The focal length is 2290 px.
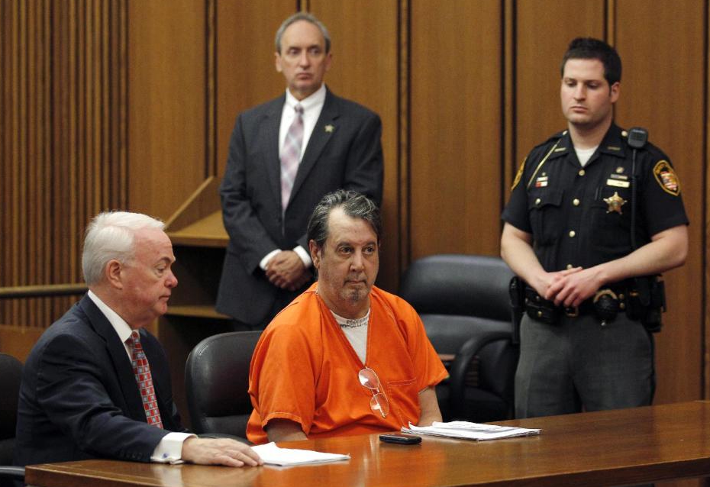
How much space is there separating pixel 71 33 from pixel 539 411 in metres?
7.11

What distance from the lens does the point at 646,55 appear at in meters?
9.97

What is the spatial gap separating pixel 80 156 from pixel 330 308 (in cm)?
837

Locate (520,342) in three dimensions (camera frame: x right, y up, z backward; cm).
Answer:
(61, -37, -847)

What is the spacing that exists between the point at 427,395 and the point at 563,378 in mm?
1626

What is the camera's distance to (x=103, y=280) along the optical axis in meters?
5.51

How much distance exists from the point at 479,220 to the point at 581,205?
3134 mm

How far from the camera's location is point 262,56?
1249 cm

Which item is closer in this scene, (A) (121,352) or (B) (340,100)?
(A) (121,352)

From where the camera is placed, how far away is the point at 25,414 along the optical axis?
5.32 meters

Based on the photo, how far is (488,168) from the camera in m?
11.0

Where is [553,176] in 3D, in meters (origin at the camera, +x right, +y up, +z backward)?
(0.71, 0.24, -8.14)

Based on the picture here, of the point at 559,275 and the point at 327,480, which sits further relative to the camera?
the point at 559,275

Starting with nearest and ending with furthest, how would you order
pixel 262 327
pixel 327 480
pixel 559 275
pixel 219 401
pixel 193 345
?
pixel 327 480
pixel 219 401
pixel 559 275
pixel 262 327
pixel 193 345

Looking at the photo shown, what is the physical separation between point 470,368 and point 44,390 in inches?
174

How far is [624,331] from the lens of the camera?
7.76 m

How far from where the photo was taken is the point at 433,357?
650cm

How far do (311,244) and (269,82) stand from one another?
6156 mm

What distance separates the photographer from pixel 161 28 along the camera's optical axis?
1337 cm

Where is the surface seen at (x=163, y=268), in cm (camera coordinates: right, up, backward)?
(-47, -6, -566)

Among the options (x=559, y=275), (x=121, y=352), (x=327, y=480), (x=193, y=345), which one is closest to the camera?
(x=327, y=480)

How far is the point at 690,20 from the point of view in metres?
9.71

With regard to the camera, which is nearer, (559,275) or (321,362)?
(321,362)
